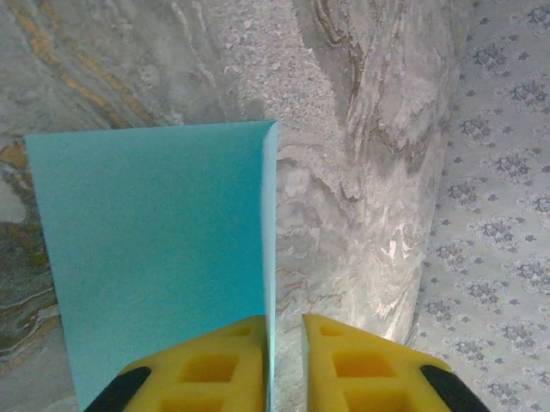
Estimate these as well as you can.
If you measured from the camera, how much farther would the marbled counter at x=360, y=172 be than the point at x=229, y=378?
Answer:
The marbled counter at x=360, y=172 sits 7.0 in further back.
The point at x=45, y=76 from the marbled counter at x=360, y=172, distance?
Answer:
roughly 8.1 in
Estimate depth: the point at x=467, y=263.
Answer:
It's 24.2 in away.
